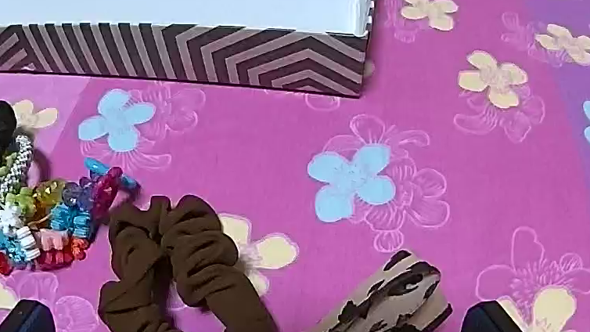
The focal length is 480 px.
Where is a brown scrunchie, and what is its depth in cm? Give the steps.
Pixel: (161, 243)
Endpoints: (107, 326), (236, 260)
Span in pixels = sqrt((236 - 107)^2 + (326 - 260)^2) = 145 px
Real span ≈ 4.8 cm
Depth = focal length * real span / span in pixels = 480 * 4.8 / 145 = 15.9 cm
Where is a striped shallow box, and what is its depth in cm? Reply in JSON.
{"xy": [275, 59], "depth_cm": 21.2}
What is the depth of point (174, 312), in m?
0.167
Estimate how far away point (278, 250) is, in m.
0.179
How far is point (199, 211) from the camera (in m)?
0.180
